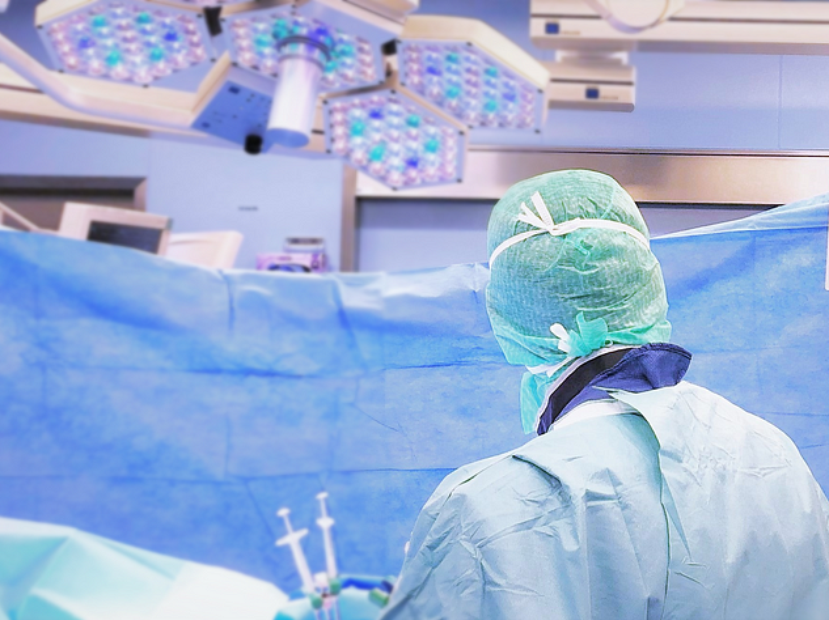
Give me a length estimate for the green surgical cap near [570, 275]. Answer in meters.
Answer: Probably 0.310 m.
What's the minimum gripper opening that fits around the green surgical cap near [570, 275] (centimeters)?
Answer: The green surgical cap near [570, 275]: about 19.9 cm.
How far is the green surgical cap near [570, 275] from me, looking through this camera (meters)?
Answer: Somewhere near 1.387 m.
